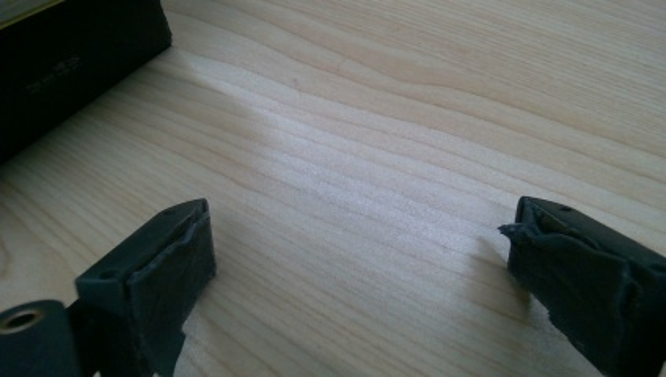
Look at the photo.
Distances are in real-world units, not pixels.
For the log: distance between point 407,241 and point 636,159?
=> ~8.8cm
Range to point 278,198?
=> ~10.9cm
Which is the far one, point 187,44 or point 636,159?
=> point 187,44
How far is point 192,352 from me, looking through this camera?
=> ~8.8cm
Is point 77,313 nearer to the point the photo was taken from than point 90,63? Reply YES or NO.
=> YES
